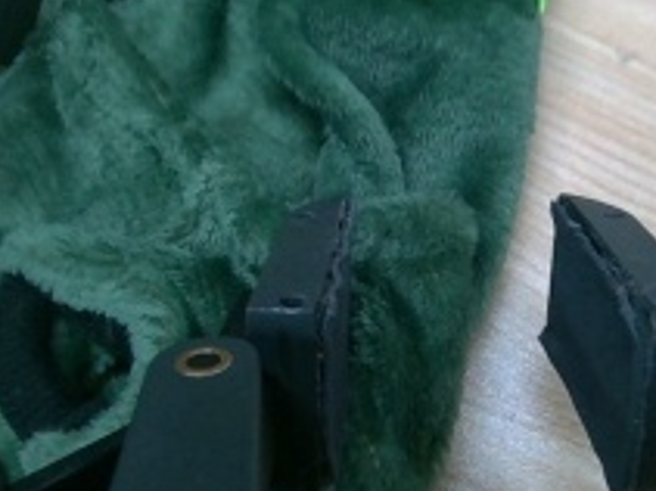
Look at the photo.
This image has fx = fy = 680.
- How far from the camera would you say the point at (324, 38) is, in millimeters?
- 142 millimeters
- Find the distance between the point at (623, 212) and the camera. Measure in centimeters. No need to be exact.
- 9 centimeters
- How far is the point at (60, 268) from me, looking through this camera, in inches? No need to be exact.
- 4 inches
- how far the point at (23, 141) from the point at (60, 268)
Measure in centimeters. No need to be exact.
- 6 centimeters
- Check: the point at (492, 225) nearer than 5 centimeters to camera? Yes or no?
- no
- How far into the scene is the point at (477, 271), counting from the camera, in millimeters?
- 125 millimeters
